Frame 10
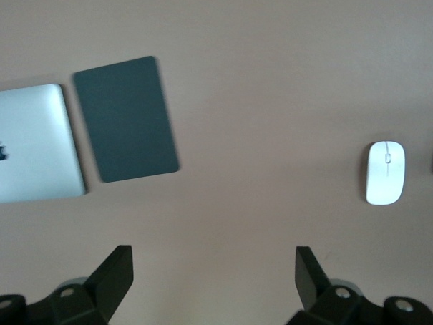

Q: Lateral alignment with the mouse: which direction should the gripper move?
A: right
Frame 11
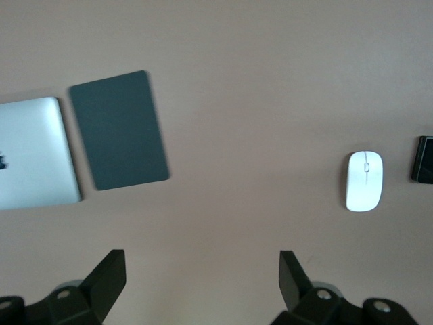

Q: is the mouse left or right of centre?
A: right
